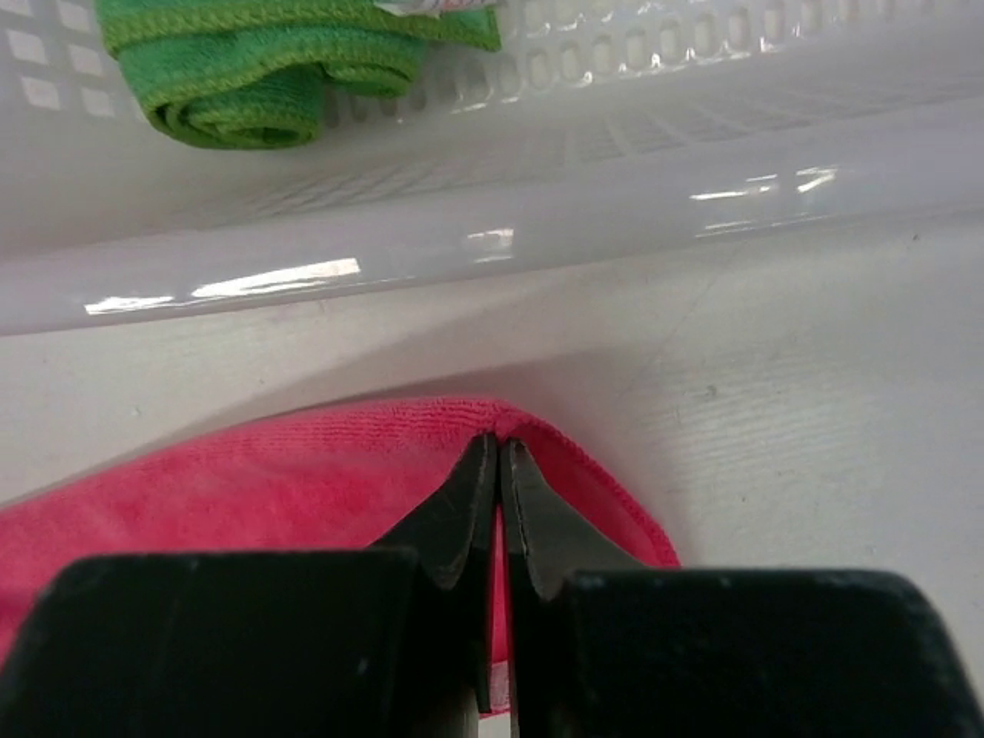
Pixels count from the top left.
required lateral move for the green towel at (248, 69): left
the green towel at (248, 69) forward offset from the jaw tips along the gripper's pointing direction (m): 0.05
